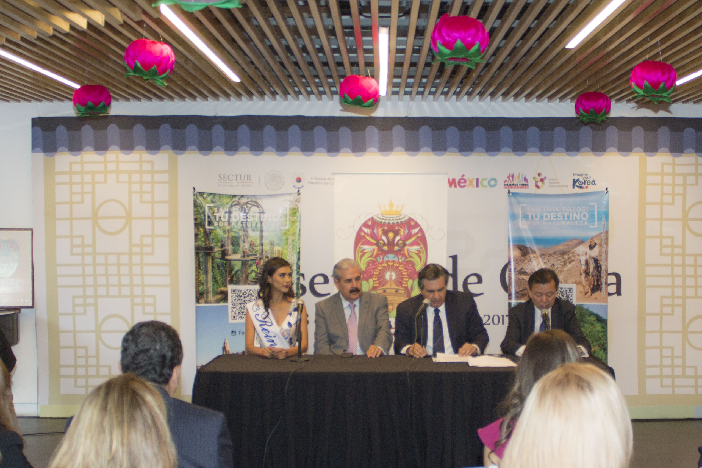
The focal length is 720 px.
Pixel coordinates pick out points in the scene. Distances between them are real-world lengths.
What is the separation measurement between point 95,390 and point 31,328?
241 inches

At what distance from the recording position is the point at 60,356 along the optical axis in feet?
24.6

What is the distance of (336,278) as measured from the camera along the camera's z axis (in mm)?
5804

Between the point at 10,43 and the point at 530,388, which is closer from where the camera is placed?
the point at 530,388

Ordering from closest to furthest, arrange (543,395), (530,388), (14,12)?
(543,395), (530,388), (14,12)

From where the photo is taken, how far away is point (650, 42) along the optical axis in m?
4.94

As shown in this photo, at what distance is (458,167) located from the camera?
7.34 metres

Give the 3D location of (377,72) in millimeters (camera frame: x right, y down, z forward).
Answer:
(226, -1313, 5974)

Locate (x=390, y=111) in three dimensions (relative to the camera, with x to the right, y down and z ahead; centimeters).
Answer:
(41, -124, 745)

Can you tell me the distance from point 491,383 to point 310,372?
47.5 inches

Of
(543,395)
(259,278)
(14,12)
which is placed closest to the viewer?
(543,395)

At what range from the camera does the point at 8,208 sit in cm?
755

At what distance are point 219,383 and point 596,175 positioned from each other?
441 cm

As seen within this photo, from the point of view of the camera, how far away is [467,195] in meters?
7.30

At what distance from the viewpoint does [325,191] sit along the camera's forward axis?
739 cm

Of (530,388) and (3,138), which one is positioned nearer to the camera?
(530,388)

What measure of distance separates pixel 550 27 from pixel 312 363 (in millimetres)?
2808

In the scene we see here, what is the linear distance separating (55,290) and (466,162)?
432cm

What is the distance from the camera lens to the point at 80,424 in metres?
1.81

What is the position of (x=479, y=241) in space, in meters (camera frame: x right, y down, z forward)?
(1.30, 0.08, 7.26)

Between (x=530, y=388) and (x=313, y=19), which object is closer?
(x=530, y=388)

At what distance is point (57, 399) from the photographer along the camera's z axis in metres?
7.47

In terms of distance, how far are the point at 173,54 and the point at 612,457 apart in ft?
12.7
